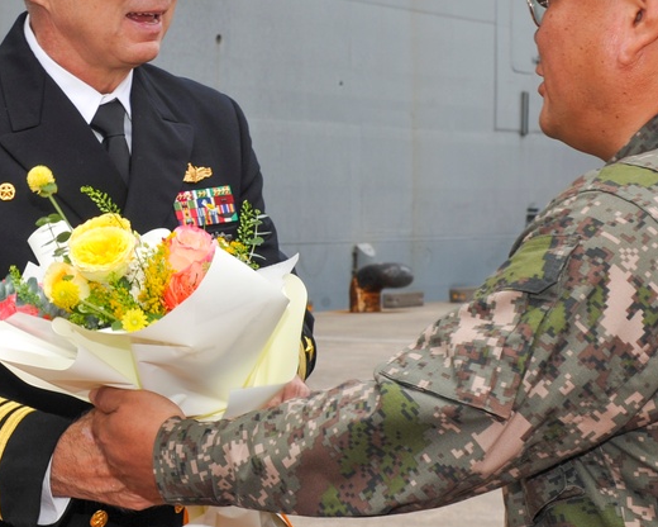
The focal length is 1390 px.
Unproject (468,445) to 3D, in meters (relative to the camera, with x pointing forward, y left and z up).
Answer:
(1.57, -0.16, -0.21)

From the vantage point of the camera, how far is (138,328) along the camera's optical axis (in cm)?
191

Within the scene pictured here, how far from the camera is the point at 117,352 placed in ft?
6.57

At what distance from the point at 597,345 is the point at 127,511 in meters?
1.01

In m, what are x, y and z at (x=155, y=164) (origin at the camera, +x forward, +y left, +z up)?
(2.40, 0.30, 0.17)

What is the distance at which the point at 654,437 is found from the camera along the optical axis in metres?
1.57

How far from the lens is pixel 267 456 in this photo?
5.65 feet

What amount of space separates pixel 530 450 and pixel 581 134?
1.55ft

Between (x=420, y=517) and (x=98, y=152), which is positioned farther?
(x=420, y=517)

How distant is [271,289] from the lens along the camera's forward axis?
6.65ft

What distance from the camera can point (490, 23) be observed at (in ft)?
67.8

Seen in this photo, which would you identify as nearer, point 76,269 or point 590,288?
point 590,288

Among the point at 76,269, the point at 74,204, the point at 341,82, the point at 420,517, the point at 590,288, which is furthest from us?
the point at 341,82

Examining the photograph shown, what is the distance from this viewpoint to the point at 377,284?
57.3 feet

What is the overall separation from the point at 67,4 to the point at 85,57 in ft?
0.32

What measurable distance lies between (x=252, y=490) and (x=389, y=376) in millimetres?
264

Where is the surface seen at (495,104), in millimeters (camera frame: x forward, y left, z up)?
(20913, -2497, 2384)

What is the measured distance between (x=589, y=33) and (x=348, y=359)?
1036cm

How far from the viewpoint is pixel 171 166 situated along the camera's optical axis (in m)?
2.43

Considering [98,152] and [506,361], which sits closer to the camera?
[506,361]

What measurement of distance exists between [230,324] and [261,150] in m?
14.9

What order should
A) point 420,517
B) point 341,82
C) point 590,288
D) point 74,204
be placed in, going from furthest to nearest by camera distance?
1. point 341,82
2. point 420,517
3. point 74,204
4. point 590,288

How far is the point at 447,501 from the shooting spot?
5.37ft
